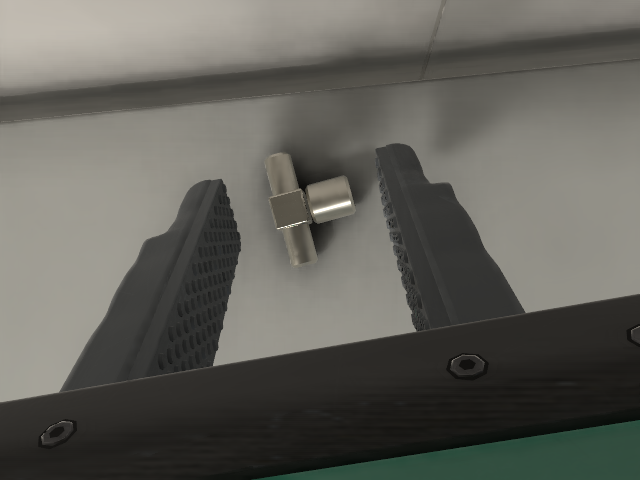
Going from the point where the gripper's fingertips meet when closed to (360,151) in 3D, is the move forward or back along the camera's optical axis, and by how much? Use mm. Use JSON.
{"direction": "forward", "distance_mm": 26}

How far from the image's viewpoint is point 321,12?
180 mm

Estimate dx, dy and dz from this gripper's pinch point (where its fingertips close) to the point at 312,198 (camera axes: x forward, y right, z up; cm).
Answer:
(1.3, 0.2, 0.1)

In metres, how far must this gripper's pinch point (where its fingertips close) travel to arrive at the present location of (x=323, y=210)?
0.015

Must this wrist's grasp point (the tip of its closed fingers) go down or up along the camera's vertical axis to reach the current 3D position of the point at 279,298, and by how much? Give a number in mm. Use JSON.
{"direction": "down", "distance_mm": 35}

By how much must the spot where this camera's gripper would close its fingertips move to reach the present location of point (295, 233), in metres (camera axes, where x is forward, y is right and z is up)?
(0.015, -0.004, -0.011)

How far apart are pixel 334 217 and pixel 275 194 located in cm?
2.2

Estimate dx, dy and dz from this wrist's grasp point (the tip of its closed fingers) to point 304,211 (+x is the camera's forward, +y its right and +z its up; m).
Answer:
(0.014, -0.001, -0.004)

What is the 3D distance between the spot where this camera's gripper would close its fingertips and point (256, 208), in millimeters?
34

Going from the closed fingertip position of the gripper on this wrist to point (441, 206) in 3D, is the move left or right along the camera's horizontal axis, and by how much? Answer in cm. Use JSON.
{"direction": "right", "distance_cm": 3.2}

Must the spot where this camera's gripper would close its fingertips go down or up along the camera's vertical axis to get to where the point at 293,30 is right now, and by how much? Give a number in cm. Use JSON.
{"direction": "up", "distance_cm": 5.6}

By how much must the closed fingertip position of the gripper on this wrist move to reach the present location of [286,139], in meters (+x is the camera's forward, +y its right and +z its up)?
(0.028, -0.008, 0.023)

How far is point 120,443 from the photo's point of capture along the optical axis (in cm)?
6.8

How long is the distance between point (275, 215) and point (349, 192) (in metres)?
0.026

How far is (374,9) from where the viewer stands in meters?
0.181

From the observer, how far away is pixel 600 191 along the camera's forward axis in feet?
0.668

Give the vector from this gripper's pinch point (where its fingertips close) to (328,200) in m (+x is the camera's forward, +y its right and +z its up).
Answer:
(0.012, 0.007, 0.000)

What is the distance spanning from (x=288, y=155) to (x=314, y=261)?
0.125 feet

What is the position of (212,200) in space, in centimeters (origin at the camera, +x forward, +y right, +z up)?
(16.6, -3.0, 1.1)

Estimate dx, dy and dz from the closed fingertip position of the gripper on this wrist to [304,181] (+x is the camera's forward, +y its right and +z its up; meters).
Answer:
(0.027, -0.001, 0.008)
